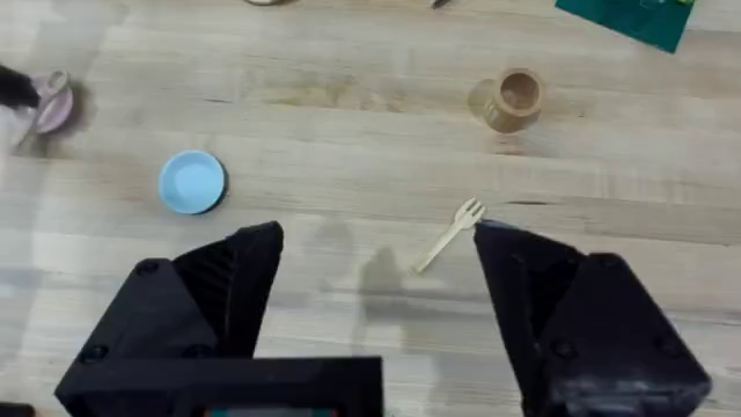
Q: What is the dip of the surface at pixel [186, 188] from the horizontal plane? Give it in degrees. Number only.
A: 2
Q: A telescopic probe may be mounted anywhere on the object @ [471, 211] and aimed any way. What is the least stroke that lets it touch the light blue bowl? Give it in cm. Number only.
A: 24
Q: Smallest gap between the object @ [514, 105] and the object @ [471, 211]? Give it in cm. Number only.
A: 8
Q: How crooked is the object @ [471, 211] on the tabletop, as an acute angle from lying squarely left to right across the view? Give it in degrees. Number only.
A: 44
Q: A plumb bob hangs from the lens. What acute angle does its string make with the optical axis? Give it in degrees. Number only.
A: 9
